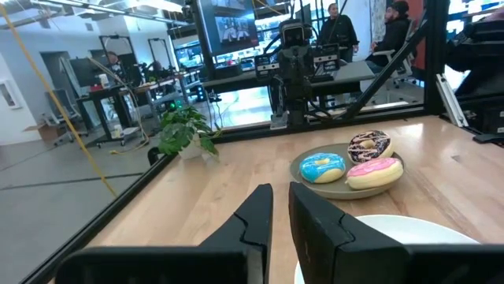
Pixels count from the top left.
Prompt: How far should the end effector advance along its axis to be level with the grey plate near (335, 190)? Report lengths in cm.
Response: Something like 27.1 cm.

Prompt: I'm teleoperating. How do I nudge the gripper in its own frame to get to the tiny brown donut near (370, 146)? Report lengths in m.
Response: It's 0.204 m right, 0.108 m down and 0.345 m forward.

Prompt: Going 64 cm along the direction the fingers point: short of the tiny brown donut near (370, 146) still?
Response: nope

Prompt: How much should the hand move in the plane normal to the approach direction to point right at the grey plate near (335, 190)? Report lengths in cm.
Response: The alignment correction needed for the grey plate near (335, 190) in the gripper's own frame is 12.2 cm right and 15.8 cm down.

